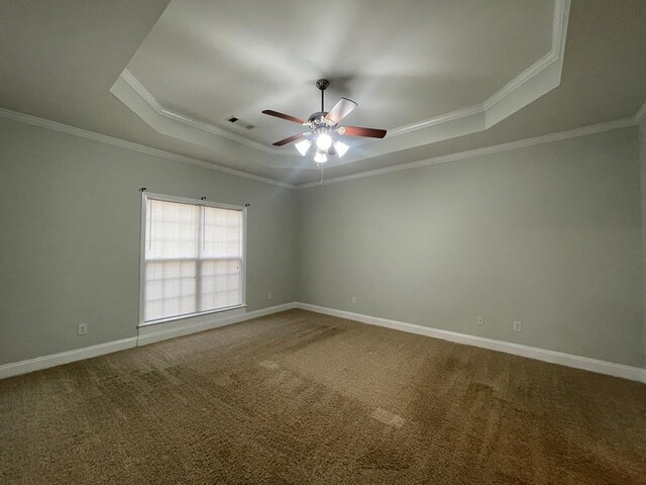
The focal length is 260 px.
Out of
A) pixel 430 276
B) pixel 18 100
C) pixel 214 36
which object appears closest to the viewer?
pixel 214 36

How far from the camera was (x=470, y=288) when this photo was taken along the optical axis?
3.76 metres

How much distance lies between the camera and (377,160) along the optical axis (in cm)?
419

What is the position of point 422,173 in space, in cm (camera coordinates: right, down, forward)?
(161, -112, 424)

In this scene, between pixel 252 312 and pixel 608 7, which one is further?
pixel 252 312

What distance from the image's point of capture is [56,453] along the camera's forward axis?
68.0 inches

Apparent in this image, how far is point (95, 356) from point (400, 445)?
3611mm

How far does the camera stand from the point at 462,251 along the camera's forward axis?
385 centimetres

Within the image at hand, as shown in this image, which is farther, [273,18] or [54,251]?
[54,251]

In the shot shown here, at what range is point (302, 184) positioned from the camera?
5.74 meters

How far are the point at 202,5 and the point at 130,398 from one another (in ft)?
10.6

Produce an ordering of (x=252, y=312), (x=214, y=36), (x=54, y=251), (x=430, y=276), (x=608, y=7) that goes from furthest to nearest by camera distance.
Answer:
(x=252, y=312)
(x=430, y=276)
(x=54, y=251)
(x=214, y=36)
(x=608, y=7)

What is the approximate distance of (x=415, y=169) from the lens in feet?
14.1

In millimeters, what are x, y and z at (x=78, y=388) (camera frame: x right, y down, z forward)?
(-2346, 1398, 2502)

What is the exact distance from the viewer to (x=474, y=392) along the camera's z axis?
98.3 inches

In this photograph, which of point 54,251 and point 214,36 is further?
point 54,251

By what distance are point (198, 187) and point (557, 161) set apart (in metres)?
5.01

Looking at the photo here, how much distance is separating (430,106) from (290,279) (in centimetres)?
411

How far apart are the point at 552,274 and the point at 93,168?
5843 millimetres

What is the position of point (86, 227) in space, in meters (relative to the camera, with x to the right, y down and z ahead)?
(-2.90, -0.18, 3.20)

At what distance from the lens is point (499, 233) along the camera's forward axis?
11.7 feet

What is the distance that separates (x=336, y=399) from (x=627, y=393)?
2.79 meters

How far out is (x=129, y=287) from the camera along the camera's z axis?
3529mm
